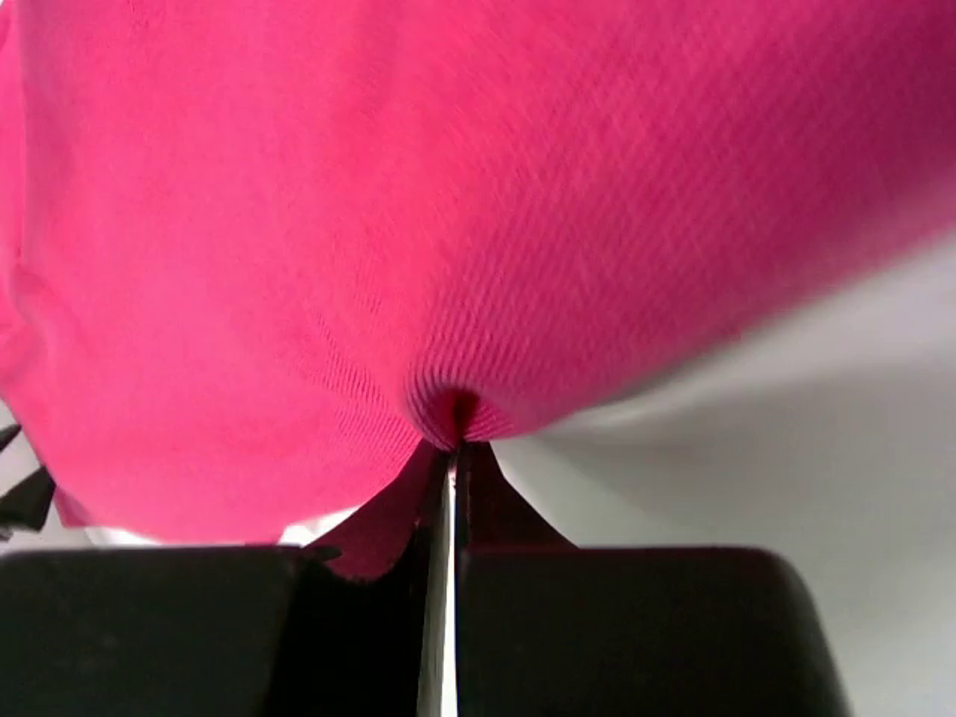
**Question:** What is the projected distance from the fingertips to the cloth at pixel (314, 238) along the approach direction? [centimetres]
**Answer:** 5.7

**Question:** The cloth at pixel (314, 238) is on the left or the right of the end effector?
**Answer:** left

